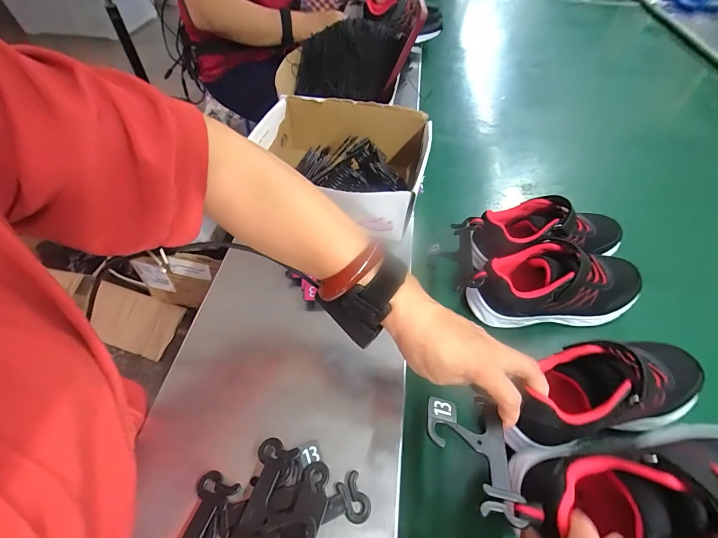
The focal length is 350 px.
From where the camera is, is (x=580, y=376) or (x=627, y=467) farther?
(x=580, y=376)

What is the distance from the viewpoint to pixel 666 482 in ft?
0.738

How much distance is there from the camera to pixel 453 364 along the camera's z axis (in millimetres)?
269

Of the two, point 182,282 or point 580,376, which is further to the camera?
point 182,282

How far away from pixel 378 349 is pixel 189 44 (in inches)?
42.17

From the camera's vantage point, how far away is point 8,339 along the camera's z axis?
159mm

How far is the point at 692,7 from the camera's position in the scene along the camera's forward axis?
1208 mm

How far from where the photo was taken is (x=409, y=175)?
59.3cm

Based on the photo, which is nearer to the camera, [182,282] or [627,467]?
[627,467]

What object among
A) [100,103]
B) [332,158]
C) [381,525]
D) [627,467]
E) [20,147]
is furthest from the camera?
[332,158]

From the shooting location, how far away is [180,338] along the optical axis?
109.7cm

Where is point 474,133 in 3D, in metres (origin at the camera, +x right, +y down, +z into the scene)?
(0.239, -0.280, 0.719)

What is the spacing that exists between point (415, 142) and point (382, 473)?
1.489ft

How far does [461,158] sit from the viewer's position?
25.14 inches

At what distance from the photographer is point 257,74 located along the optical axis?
0.954m

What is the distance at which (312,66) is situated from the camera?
2.096ft

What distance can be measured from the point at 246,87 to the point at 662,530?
3.867 ft

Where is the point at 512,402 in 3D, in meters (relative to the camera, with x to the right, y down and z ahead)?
(0.120, 0.105, 0.273)

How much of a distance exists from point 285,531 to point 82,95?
321mm

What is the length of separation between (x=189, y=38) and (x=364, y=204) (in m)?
0.936

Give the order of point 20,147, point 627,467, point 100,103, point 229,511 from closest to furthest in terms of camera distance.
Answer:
1. point 20,147
2. point 100,103
3. point 627,467
4. point 229,511

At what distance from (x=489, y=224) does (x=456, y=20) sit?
1150mm

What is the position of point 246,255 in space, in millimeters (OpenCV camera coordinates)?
(-144, -17, 446)
